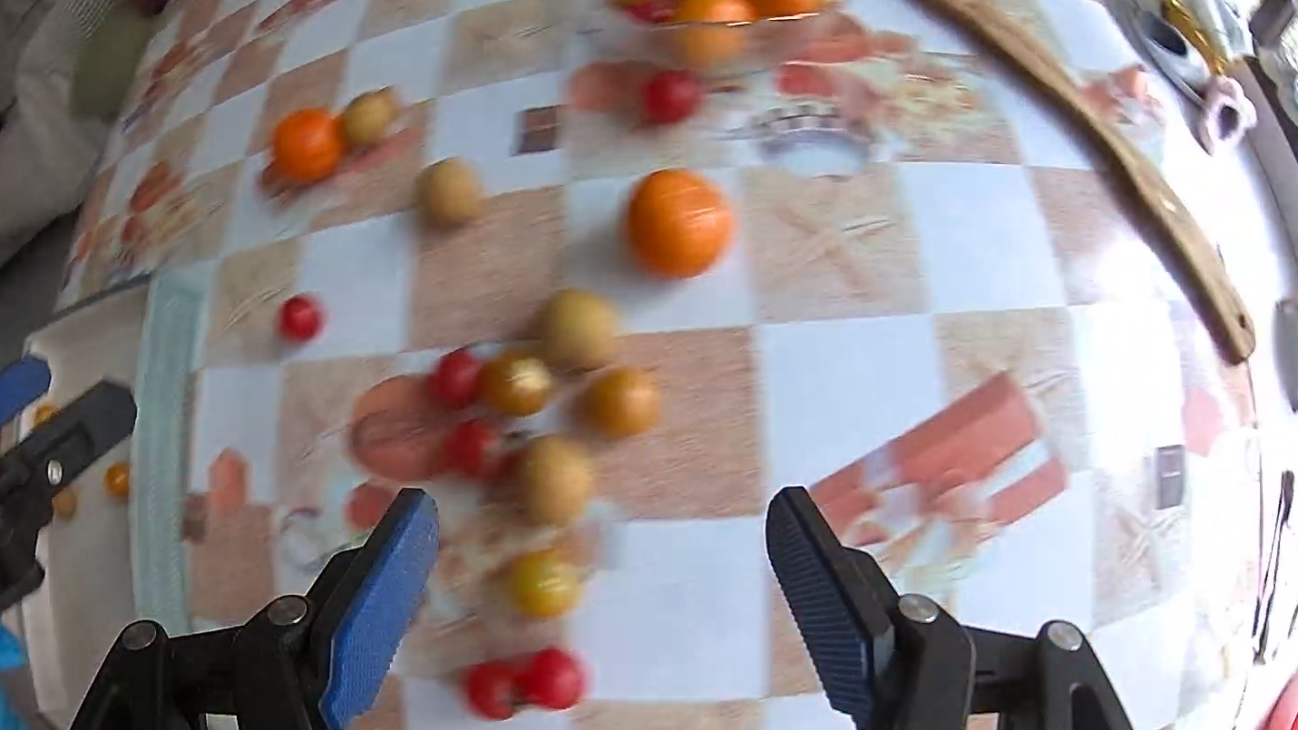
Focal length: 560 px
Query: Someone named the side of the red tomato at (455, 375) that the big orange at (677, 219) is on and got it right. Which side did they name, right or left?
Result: Right.
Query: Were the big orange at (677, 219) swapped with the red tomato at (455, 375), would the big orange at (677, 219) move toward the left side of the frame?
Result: Yes.
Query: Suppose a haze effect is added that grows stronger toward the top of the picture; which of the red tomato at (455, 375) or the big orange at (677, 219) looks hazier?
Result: The big orange.
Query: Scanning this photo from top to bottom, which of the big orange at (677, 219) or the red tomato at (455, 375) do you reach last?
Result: The red tomato.
